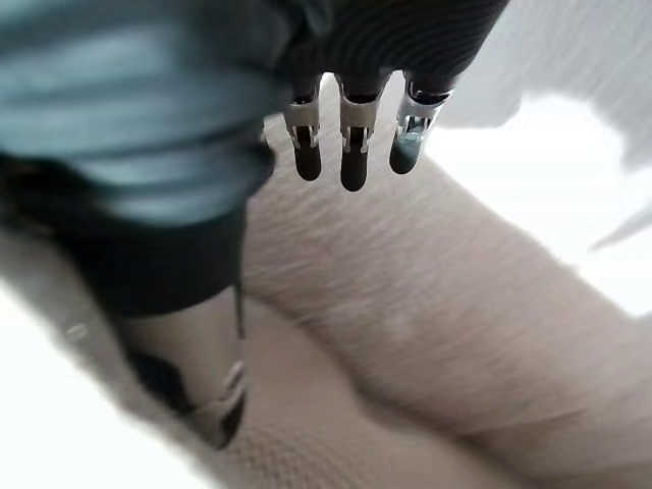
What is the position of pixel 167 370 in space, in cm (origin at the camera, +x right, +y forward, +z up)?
(-4.4, 9.9, -3.4)

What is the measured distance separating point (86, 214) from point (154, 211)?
1.2 centimetres

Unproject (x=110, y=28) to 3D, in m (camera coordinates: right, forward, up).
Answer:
(-0.027, 0.043, 0.032)

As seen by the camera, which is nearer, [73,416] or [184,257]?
[184,257]

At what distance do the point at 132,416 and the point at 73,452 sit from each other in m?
0.019

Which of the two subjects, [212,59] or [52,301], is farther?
[52,301]

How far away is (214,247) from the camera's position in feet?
0.244

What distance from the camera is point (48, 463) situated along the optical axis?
99 millimetres

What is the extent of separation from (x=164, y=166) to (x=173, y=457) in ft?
0.316

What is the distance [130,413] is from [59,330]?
0.034 m

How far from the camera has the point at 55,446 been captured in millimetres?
99

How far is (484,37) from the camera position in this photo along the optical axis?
2.50 inches

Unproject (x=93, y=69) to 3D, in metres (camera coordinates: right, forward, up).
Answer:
(-0.032, 0.047, 0.028)

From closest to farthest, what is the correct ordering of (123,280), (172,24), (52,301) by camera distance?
(172,24)
(123,280)
(52,301)

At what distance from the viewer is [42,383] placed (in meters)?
0.097

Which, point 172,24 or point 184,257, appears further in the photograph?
point 184,257

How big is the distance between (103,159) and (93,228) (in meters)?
0.014

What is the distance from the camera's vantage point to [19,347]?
0.095 meters

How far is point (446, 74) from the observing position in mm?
77

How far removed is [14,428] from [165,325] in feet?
0.218

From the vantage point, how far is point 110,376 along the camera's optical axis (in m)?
0.103

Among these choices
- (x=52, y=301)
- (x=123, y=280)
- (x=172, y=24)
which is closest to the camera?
(x=172, y=24)

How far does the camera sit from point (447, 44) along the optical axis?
6.0 centimetres
